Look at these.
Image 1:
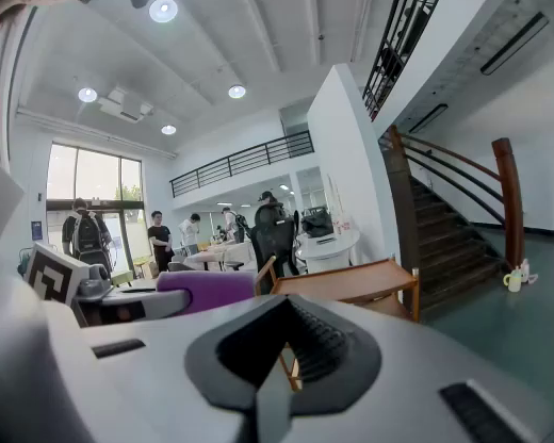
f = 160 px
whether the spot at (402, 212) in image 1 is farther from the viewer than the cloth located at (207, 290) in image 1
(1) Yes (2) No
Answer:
1
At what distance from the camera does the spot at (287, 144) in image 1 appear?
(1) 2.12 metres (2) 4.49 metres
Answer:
2
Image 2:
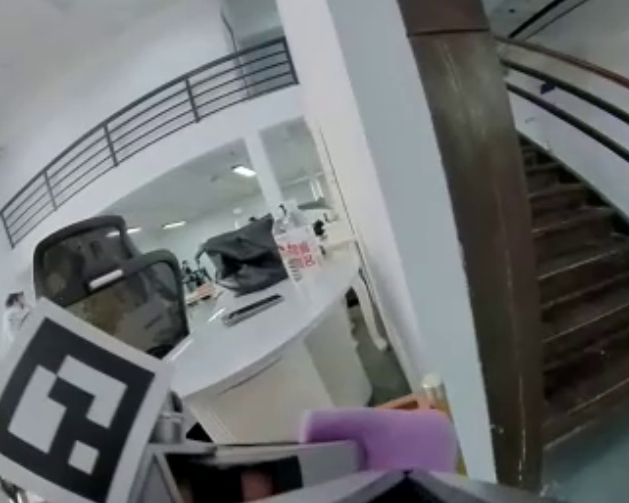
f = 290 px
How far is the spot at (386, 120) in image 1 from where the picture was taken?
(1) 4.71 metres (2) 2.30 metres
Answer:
2
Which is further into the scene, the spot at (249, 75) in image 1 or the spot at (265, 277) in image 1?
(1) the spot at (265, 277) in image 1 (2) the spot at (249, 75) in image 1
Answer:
2
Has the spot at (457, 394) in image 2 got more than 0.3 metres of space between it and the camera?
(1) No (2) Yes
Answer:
2
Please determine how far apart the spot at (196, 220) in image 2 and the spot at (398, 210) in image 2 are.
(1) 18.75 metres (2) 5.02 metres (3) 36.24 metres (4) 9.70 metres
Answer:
2
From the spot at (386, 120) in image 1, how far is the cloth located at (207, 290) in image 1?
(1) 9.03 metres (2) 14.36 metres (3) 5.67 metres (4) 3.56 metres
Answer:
4
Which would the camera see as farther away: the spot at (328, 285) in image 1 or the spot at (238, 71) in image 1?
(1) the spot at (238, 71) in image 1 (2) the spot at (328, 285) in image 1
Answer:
1
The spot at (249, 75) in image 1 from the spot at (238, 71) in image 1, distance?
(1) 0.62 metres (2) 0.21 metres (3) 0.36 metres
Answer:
3
